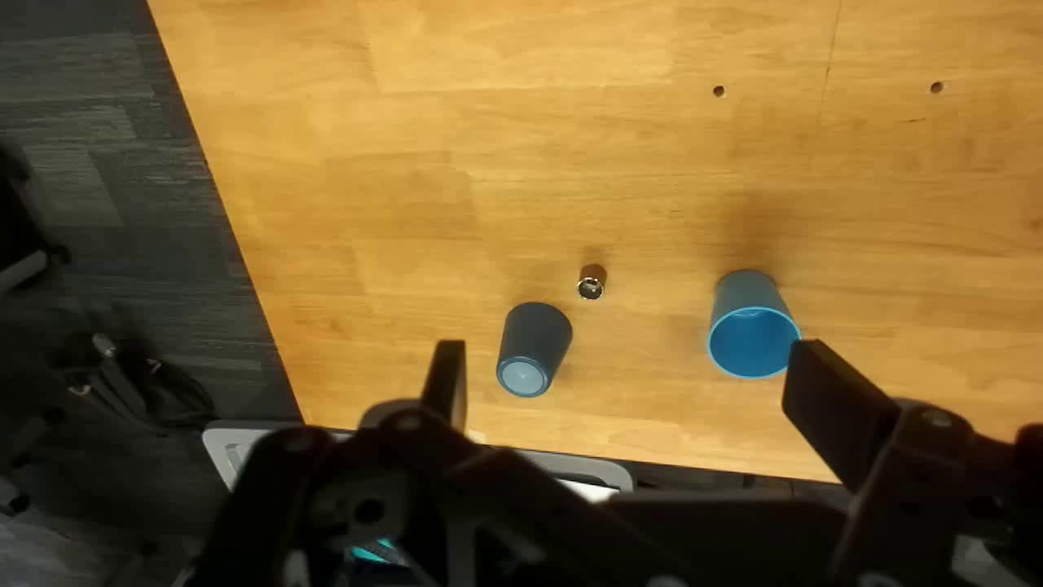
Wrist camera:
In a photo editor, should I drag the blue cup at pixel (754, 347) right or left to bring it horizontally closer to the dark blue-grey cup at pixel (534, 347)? left
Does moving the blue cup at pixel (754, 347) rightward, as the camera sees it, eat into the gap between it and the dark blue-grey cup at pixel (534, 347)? no
